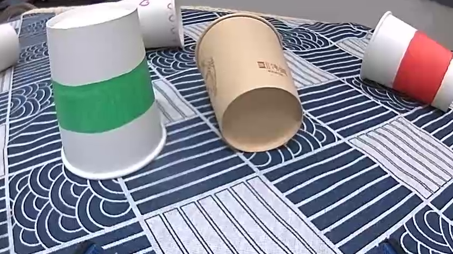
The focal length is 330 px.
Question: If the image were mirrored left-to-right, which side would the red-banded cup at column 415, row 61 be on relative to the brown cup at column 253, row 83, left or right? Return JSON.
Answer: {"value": "left"}

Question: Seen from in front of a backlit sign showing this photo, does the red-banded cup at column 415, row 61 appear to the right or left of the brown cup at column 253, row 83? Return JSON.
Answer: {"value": "right"}

